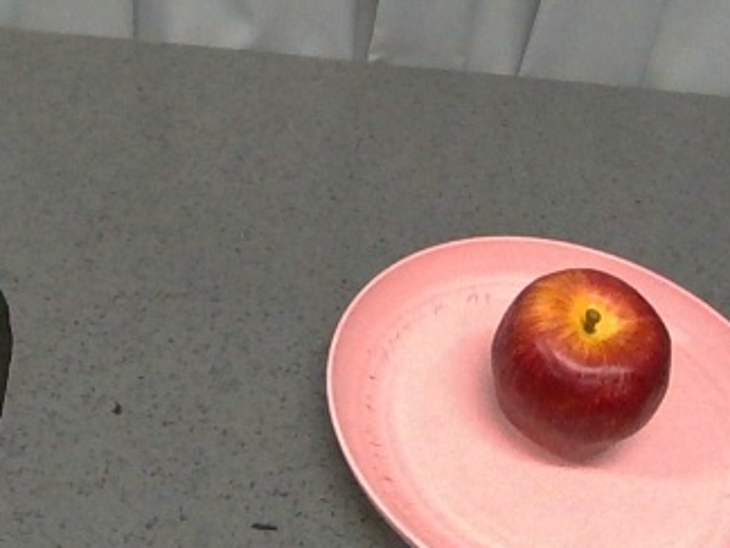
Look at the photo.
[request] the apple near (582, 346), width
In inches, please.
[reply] 3.0 inches
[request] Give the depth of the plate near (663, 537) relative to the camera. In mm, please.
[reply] 391 millimeters
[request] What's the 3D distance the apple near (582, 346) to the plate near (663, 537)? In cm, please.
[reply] 9.1 centimeters
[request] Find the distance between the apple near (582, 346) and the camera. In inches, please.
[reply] 15.5 inches
